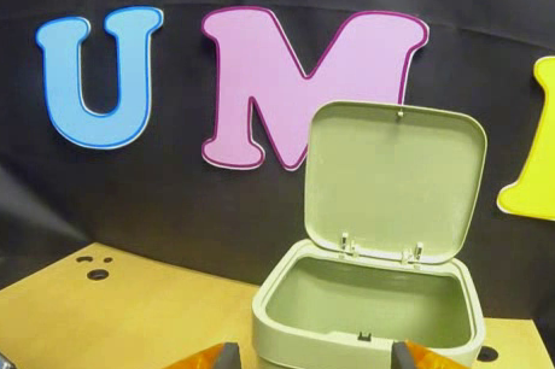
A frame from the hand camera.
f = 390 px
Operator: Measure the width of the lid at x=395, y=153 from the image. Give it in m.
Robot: 0.189 metres
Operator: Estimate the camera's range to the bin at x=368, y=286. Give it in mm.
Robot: 475 millimetres
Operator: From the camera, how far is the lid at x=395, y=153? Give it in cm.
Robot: 40.1 centimetres
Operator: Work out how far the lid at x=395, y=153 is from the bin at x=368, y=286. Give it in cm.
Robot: 19.7 centimetres
